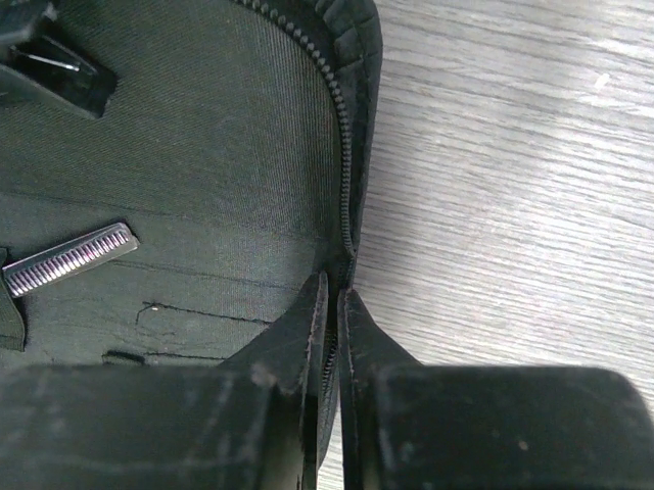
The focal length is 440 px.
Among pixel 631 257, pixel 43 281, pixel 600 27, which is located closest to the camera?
pixel 600 27

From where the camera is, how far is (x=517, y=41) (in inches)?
4.68

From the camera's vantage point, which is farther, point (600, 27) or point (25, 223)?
point (25, 223)

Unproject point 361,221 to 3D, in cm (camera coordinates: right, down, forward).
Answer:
(1.1, -0.8, 14.1)

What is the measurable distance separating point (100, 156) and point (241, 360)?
0.095 meters

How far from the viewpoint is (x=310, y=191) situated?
5.50 inches

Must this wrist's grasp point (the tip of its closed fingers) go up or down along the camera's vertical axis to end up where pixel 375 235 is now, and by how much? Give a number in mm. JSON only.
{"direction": "up", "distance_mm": 21}

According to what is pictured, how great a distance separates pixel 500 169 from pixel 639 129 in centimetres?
4.0

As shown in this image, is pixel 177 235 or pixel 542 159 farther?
pixel 177 235

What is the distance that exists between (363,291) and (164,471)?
0.407 feet

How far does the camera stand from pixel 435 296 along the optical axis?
0.488 ft

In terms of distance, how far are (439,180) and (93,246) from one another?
11.6 cm

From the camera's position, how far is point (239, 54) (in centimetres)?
12.7

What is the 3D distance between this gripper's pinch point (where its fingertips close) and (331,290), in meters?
0.002

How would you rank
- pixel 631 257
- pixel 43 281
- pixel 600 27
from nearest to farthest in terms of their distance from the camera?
pixel 600 27
pixel 631 257
pixel 43 281

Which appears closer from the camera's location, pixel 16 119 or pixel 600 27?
pixel 600 27

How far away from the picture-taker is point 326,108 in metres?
0.131

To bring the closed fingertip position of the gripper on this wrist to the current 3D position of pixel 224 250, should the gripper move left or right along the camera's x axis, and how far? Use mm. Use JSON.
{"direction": "left", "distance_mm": 37}

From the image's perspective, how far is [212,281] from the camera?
155 mm

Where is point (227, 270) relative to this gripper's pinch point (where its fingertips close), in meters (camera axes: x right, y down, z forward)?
(-0.036, -0.009, 0.003)

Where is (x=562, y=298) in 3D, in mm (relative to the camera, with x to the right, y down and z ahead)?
(78, 18, 143)

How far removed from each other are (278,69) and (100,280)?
0.097 metres

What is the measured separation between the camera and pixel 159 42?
128mm

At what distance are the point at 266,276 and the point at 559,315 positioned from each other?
100mm

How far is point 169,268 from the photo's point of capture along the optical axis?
0.508 ft

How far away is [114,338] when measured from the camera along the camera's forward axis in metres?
0.167

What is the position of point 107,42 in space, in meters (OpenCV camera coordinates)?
(-0.063, -0.058, 0.128)
